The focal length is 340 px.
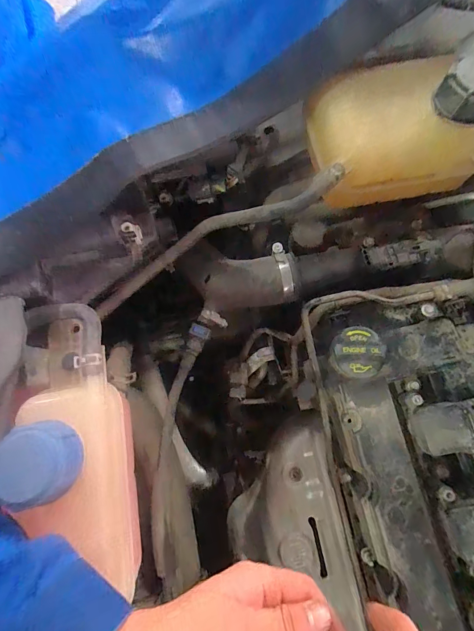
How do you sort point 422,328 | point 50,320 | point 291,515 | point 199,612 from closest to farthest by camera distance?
point 199,612 < point 50,320 < point 422,328 < point 291,515

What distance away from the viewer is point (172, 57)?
34.2 centimetres

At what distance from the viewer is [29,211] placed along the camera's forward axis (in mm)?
326

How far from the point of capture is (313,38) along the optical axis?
12.33 inches

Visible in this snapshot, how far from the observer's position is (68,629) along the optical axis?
0.207 m

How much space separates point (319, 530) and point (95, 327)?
1.240 feet

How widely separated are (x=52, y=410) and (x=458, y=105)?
0.430 metres

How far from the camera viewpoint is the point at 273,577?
0.223 meters

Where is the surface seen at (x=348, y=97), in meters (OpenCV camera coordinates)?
(0.120, -0.234, 0.345)

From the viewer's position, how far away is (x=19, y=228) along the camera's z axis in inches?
12.79

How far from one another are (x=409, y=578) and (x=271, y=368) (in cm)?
30.5

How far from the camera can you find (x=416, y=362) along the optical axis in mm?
358

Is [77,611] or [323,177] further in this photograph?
[323,177]

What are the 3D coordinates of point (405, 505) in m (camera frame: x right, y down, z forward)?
(0.164, 0.183, 0.334)

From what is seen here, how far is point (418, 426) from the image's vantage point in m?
0.324

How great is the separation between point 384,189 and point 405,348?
0.179m

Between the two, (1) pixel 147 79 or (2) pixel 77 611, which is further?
(1) pixel 147 79

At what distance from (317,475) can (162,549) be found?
0.214 meters

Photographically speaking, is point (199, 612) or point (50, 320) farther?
point (50, 320)

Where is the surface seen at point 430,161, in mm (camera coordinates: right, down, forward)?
(207, -166, 345)

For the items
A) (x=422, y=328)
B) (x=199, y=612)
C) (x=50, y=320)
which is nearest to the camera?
(x=199, y=612)

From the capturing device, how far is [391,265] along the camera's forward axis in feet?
1.218

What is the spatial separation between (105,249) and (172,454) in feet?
0.769
